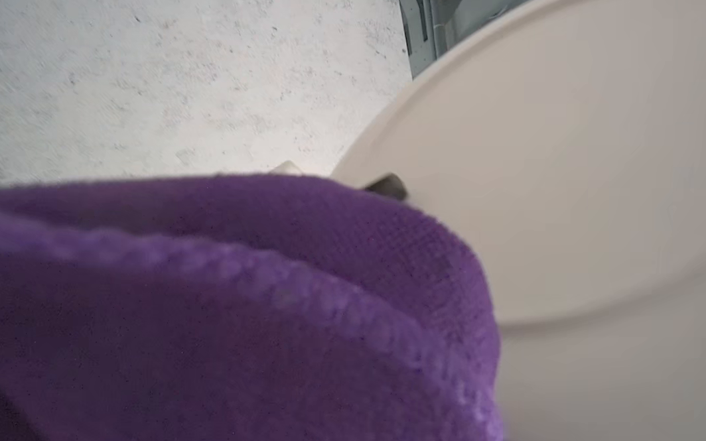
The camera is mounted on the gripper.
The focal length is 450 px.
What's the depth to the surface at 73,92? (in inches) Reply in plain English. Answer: From the lens, the surface at 73,92 is about 23.9 in away.
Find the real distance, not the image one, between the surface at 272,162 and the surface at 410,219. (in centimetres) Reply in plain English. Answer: A string stretched from the surface at 272,162 to the surface at 410,219 would measure 65.8 cm.
